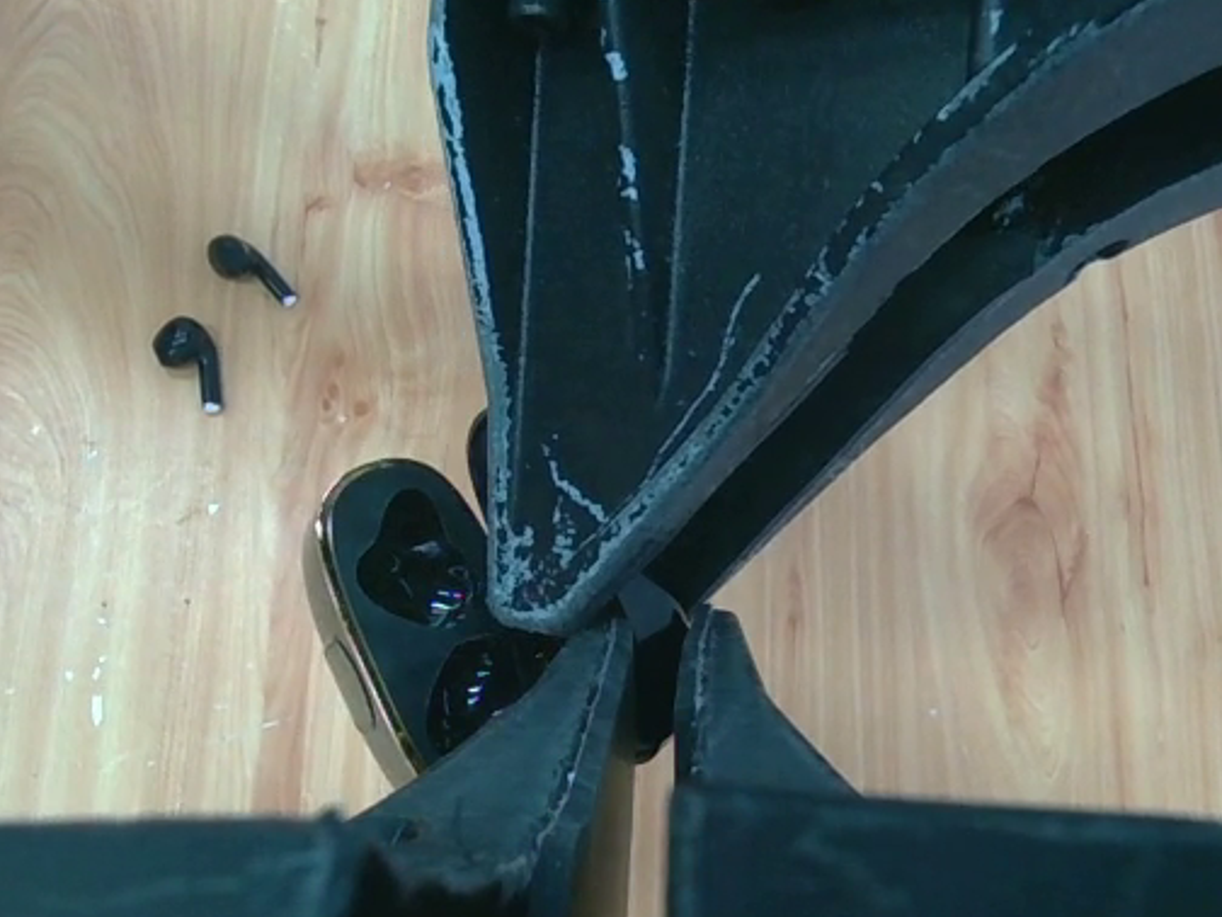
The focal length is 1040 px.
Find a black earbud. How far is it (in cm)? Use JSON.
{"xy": [180, 340], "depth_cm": 33.9}
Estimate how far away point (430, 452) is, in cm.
36.6
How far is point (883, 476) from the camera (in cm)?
42.1
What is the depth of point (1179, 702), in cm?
44.0
